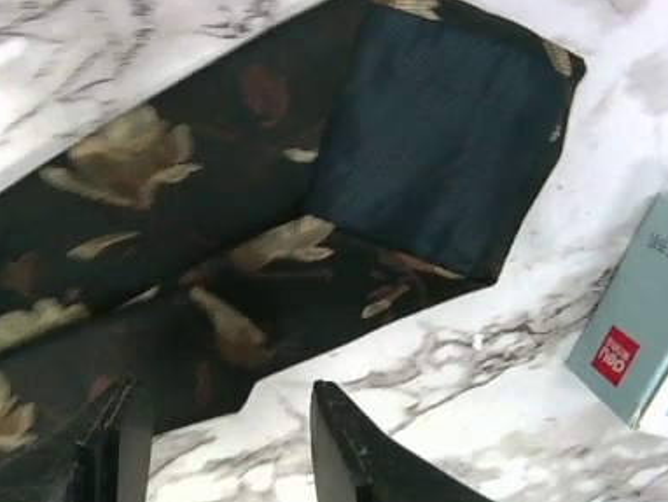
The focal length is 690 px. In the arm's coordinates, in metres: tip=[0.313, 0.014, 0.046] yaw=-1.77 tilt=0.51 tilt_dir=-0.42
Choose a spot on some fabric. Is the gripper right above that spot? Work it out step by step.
Fabric: pixel (340, 181)
Where the gripper would land: (220, 360)
Error right in the picture ≈ 0.029 m
Error up in the picture ≈ 0.042 m
Picture right, in the arm's axes = (cos(yaw), sin(yaw)) = (cos(-1.77), sin(-1.77)) = (-0.198, -0.980)
Picture up, in the arm's axes = (-sin(yaw), cos(yaw)) = (0.980, -0.198)
Move = error right · picture right + error up · picture up = 0.029 · (-0.198, -0.980) + 0.042 · (0.980, -0.198) = (0.035, -0.037) m
Target = tip + move = (0.313, 0.014) + (0.035, -0.037) = (0.348, -0.023) m
Length of the move = √(0.035² + (-0.037)²) = 0.051 m
Lined up (within 0.02 m)? 0.051 ≥ 0.02, so no
